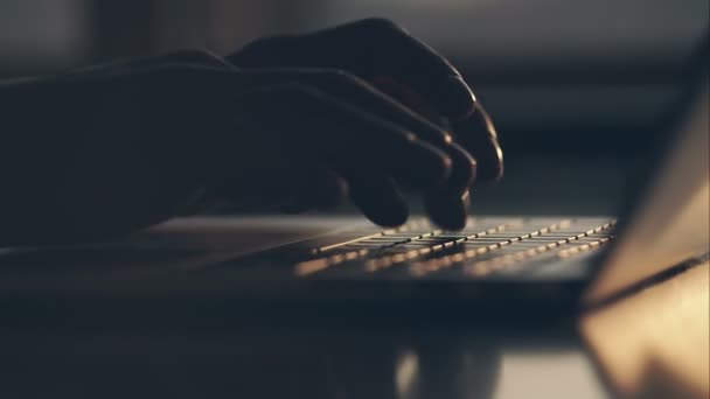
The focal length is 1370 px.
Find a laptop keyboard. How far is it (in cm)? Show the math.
Location: (458, 249)
Edges: (294, 267), (612, 235)
Size in pixels = √((612 − 294)² + (267 − 235)²) = 320 px
Real size ≈ 11.5 cm
Distance = focal length × real size ÷ size in pixels = 1370 × 11.5 ÷ 320 = 49.2 cm
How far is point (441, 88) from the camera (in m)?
0.585
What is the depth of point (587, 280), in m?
0.400
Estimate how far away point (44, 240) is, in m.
0.585
